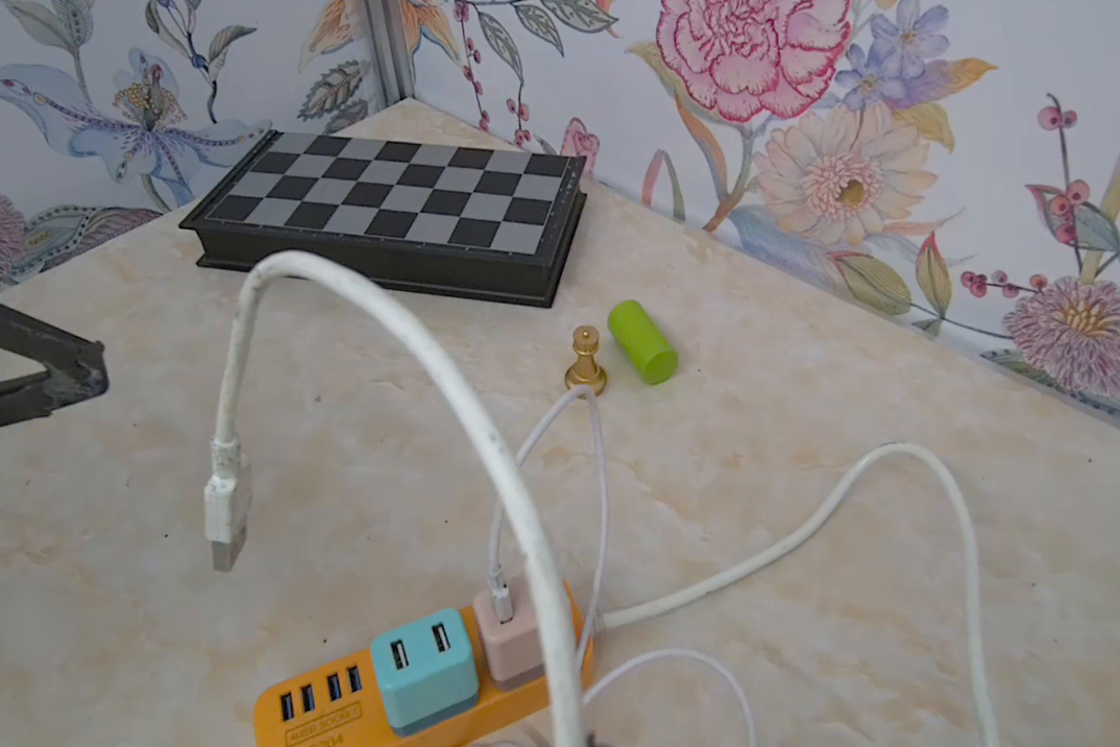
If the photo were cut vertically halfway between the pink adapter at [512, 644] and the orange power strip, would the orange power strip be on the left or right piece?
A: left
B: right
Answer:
A: left
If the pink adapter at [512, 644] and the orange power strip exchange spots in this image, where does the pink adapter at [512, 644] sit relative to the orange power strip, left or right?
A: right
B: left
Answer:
B: left
